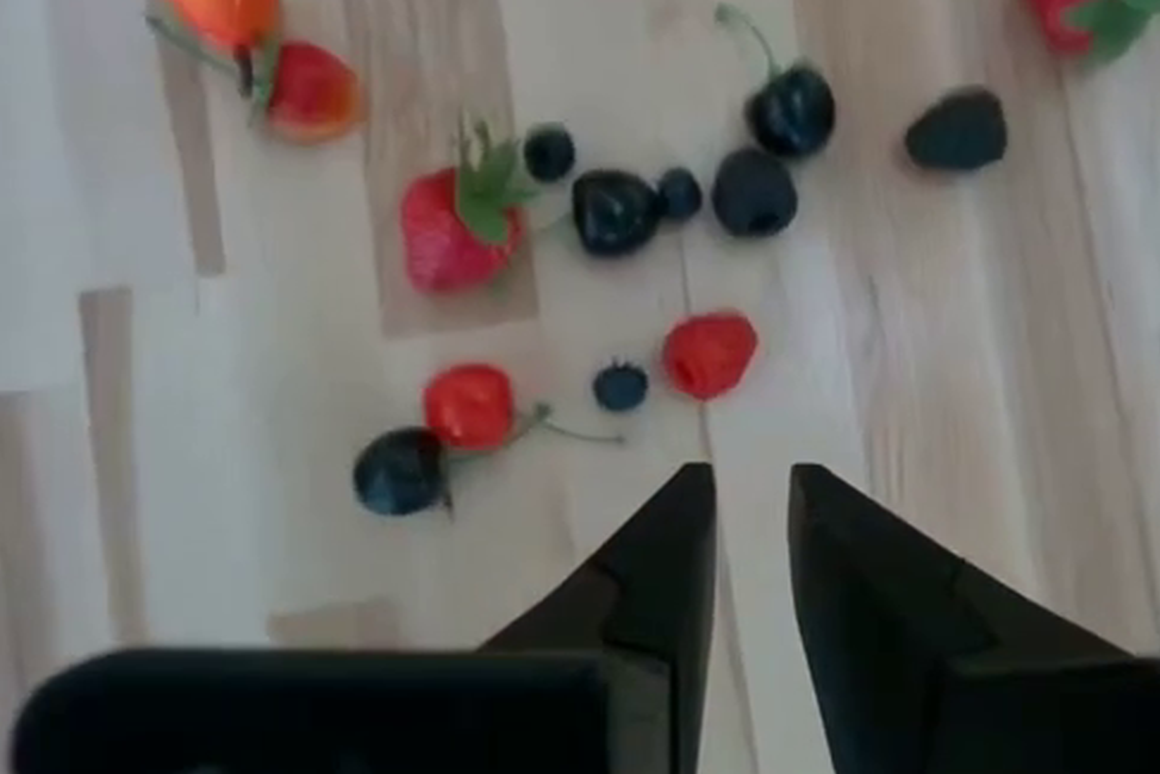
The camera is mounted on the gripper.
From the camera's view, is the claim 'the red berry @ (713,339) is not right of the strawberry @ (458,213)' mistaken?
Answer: Yes
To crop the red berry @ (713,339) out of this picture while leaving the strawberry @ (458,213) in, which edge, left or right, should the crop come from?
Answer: Right
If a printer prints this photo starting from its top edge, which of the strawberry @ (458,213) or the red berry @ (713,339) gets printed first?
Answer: The strawberry
